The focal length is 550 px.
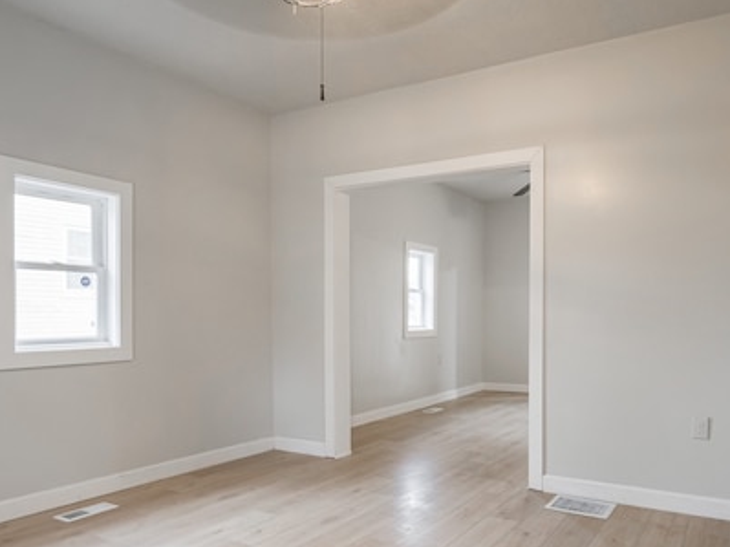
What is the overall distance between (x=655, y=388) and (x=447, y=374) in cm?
461

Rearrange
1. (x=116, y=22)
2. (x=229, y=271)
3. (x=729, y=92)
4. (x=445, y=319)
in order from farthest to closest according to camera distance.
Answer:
(x=445, y=319)
(x=229, y=271)
(x=116, y=22)
(x=729, y=92)

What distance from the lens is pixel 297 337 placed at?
15.4 feet

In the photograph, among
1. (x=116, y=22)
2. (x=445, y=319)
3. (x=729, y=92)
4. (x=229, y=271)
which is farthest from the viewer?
(x=445, y=319)

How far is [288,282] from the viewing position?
479 centimetres

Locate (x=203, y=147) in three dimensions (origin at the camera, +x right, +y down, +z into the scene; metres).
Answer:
(-1.18, -0.92, 4.44)

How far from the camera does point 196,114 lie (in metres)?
4.40

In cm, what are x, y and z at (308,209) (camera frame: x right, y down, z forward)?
(-44, -50, 471)

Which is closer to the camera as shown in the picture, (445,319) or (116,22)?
(116,22)

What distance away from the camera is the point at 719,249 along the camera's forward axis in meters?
2.94

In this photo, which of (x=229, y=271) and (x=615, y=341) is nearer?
(x=615, y=341)

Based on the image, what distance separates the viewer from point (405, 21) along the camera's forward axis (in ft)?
10.8

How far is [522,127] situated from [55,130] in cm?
286

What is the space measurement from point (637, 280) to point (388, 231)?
3.67 m

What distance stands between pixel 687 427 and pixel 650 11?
7.64ft

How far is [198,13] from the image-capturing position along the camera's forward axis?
11.1ft

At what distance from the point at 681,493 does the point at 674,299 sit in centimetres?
113

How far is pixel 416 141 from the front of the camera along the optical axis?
4.12m

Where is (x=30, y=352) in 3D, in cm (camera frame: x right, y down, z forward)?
(-191, 47, 339)

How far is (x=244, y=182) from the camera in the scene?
4748mm

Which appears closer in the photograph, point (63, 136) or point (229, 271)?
point (63, 136)

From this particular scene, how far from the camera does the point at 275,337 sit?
4.83 metres

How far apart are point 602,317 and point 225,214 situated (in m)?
2.93
